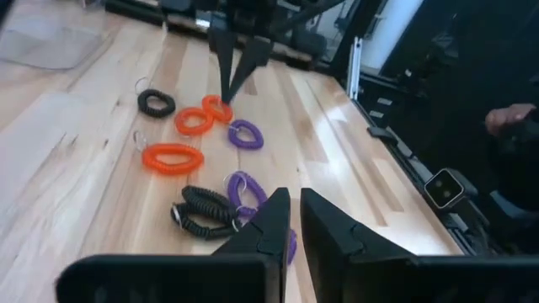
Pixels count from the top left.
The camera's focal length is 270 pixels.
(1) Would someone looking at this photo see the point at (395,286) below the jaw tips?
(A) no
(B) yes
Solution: (B) yes
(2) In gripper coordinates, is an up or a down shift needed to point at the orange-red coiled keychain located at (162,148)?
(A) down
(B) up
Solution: (A) down
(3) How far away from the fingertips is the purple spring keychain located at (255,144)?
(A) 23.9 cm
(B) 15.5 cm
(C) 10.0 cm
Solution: (A) 23.9 cm
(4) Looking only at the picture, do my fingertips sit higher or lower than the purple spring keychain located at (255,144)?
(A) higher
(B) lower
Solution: (B) lower
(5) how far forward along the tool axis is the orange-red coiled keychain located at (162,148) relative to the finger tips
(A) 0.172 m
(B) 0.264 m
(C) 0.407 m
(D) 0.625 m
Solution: (A) 0.172 m
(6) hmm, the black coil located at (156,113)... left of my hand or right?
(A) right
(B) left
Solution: (B) left
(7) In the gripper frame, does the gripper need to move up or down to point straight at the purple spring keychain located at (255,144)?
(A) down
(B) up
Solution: (A) down
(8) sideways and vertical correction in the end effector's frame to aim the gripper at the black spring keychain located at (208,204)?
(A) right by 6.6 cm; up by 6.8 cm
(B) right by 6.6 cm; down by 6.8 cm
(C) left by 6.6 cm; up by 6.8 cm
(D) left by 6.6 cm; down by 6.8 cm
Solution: (D) left by 6.6 cm; down by 6.8 cm
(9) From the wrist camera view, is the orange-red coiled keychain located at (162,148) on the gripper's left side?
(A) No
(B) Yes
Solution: (B) Yes
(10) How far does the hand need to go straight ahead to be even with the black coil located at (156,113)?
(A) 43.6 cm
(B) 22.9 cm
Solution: (B) 22.9 cm
